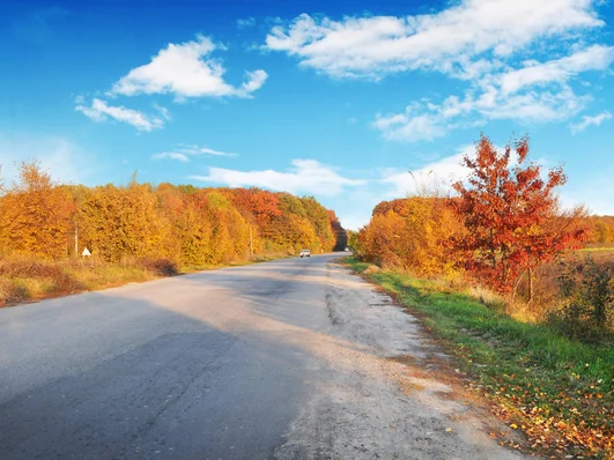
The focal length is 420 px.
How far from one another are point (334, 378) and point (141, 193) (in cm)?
2372

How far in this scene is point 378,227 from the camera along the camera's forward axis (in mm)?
35063

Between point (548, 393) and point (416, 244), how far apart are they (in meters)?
16.2

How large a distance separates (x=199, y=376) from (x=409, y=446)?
2.88 meters

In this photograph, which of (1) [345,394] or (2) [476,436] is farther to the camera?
(1) [345,394]

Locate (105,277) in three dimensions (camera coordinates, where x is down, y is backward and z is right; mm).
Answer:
(2230, -19050, -9338)

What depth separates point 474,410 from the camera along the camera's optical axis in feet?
14.8

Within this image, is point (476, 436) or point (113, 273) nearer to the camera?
point (476, 436)

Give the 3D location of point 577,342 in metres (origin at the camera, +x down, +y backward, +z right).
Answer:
(1.83, -6.97, 4.39)

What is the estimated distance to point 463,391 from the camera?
17.0ft

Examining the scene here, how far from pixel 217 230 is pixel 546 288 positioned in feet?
112

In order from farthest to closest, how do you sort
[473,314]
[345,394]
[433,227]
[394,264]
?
1. [394,264]
2. [433,227]
3. [473,314]
4. [345,394]

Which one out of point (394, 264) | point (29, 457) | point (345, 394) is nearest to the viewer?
point (29, 457)

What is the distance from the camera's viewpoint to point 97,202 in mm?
25157

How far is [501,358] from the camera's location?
6.63 meters

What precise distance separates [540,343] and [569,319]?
1133mm

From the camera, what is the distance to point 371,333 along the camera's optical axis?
8563mm

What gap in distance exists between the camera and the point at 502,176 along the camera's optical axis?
39.0 ft

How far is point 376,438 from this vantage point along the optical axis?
3.71 m

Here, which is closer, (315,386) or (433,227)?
(315,386)

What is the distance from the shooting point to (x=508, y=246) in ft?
38.9

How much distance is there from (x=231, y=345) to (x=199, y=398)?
258cm

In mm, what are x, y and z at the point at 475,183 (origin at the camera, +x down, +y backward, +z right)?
(-1336, -12137, 4814)
